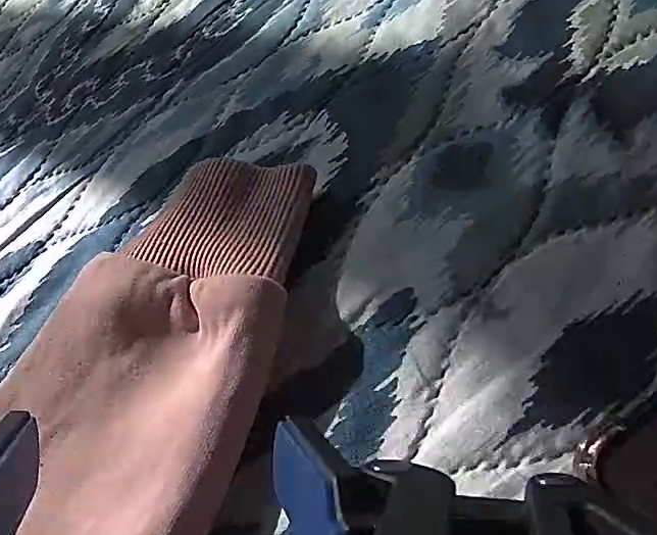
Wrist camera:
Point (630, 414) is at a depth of 14.2 centimeters.
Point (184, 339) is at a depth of 17.6 centimeters.
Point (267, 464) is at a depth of 16.5 centimeters.
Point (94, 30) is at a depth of 34.7 centimeters.
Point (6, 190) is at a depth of 29.8 centimeters.
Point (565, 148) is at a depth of 18.7 centimeters.
